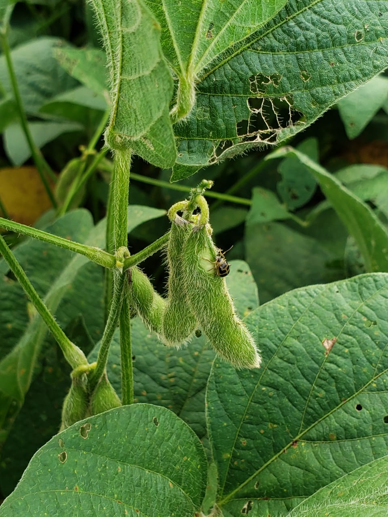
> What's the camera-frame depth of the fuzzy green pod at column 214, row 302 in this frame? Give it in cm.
23.5 cm
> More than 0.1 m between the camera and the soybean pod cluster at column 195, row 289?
Yes
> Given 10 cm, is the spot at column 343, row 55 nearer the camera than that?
No
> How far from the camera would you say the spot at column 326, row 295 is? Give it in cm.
27.9 cm
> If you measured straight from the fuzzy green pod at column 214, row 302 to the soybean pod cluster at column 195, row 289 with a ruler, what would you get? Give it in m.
0.007 m
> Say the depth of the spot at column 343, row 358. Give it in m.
0.270 m
